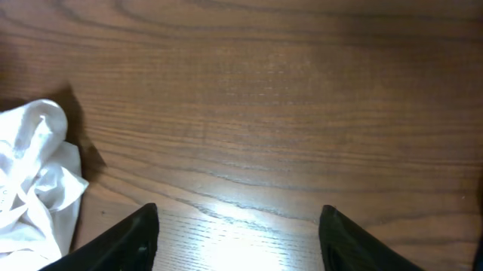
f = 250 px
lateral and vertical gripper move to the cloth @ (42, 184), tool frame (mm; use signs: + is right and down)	[-228, 97]
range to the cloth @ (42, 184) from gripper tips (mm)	294
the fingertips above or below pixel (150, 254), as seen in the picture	above
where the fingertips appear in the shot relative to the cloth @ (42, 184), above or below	below
